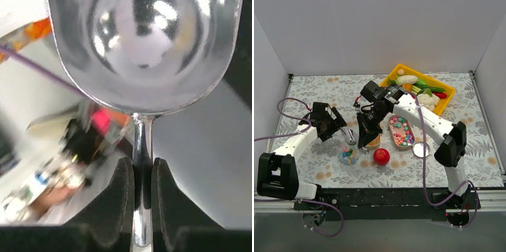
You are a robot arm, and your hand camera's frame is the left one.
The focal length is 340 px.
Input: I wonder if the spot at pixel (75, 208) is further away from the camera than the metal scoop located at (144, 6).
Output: Yes.
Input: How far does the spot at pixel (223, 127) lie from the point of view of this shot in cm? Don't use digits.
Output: Fifty-one centimetres.
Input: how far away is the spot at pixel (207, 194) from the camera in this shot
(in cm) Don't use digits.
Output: Seventy-one centimetres.
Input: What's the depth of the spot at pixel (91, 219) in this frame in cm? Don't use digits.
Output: Eight centimetres.
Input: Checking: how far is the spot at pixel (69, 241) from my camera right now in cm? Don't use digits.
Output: Four centimetres.
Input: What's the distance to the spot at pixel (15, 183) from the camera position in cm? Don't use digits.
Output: Two hundred nineteen centimetres.
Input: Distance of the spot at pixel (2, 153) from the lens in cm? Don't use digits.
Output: Two hundred sixteen centimetres.
